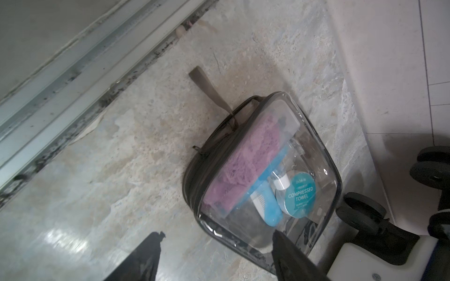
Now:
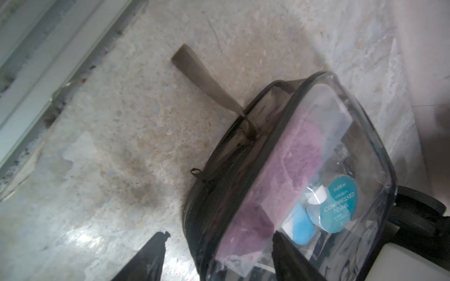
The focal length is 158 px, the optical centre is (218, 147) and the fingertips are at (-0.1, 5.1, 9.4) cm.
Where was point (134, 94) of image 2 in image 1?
[163, 91]
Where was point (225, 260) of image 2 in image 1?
[210, 203]
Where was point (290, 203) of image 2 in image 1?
[257, 172]
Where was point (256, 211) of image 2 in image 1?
[233, 173]
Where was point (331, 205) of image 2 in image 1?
[294, 194]
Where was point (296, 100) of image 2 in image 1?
[261, 106]
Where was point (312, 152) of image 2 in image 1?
[272, 140]
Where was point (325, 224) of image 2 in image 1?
[289, 209]
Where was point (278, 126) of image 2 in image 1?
[249, 120]
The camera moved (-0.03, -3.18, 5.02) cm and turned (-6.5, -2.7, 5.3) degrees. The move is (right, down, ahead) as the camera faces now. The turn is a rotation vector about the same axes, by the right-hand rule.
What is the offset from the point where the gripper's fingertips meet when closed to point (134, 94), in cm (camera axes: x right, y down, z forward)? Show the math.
In image 1: (163, 91)
Lens distortion: small
Corrected for the turn = (163, 91) rotated by (6.5, 2.7, -5.3) degrees = (163, 76)
Shift in x = 163 - 134 = 29 px
Pixels from centre = 163 - 218 = -55 px
Depth = (focal length * move right - pixels from centre * move ahead) / shift = (158 * (-0.03) - (-55) * 5.02) / 29 = (-4.74 - (-276.1)) / 29 = 271.36 / 29 = 9.4 cm
Right of the camera = (x - centre x) * depth / focal length = (134 - 218) * 9.4 / 158 = -5.0 cm
Down from the camera = (y - centre y) * depth / focal length = (94 - 147) * 9.4 / 158 = -3.2 cm
From the fingertips = (right, down, depth) - fingertips = (-5.0, -3.2, 9.4) - (-0.1, 5.1, 9.4) = (-4.9, -8.3, 0.0) cm
Would the fingertips close on that exact spot? no
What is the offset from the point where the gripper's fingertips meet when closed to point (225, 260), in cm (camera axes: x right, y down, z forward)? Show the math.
In image 1: (210, 203)
Lens distortion: small
Corrected for the turn = (210, 203) rotated by (6.5, 2.7, -5.3) degrees = (222, 184)
Shift in y = 184 - 260 = -76 px
Pixels from centre = 184 - 147 = 37 px
Depth = (focal length * move down - pixels from centre * move ahead) / shift = (158 * (-3.18) - 37 * 5.02) / (-76) = (-502.44 - 185.74) / (-76) = -688.18 / (-76) = 9.1 cm
Right of the camera: about 0.4 cm
Down from the camera: about 6.0 cm
From the fingertips = (right, down, depth) - fingertips = (0.4, 6.0, 9.1) - (-0.1, 5.1, 9.4) = (0.5, 0.9, -0.3) cm
Would the fingertips close on that exact spot? yes
